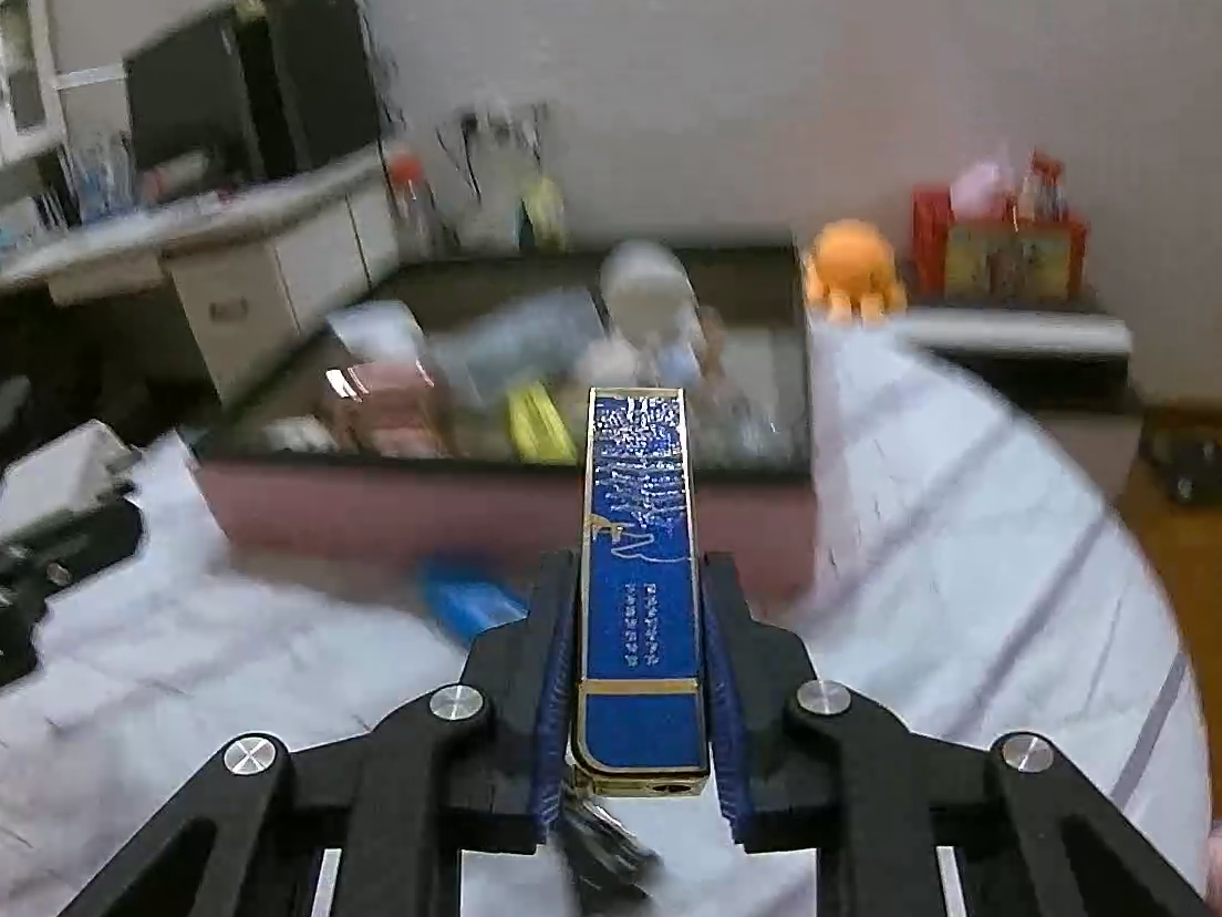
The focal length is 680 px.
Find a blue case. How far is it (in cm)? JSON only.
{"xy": [637, 725], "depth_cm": 8.9}
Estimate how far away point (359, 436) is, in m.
0.32
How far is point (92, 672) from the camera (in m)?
0.21
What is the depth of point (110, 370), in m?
1.94
